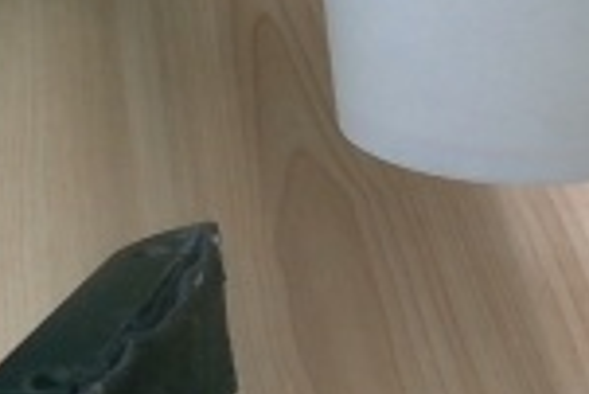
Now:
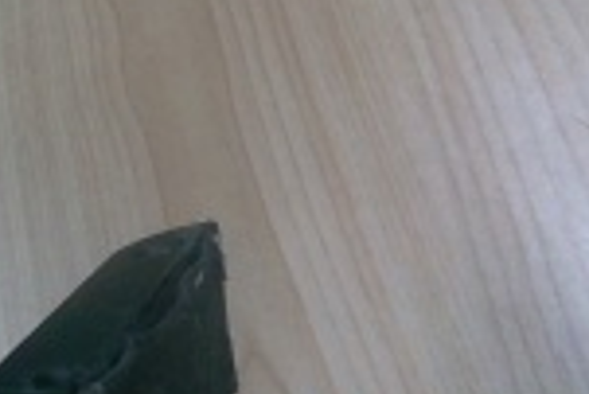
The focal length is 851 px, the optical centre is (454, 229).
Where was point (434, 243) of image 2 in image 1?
out of view
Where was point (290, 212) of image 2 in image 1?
out of view
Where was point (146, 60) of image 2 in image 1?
[314, 317]
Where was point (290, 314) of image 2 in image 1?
out of view
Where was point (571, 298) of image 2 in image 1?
out of view
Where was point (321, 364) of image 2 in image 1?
out of view
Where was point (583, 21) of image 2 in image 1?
out of view
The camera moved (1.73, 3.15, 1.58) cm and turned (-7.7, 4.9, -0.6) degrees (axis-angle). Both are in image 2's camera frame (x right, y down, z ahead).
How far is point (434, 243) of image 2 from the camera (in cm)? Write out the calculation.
In image 1: out of view, so can't triangulate
Estimated depth ≈ 17.0 cm
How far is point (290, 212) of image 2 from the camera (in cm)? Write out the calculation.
In image 1: out of view, so can't triangulate
Estimated depth ≈ 17.4 cm
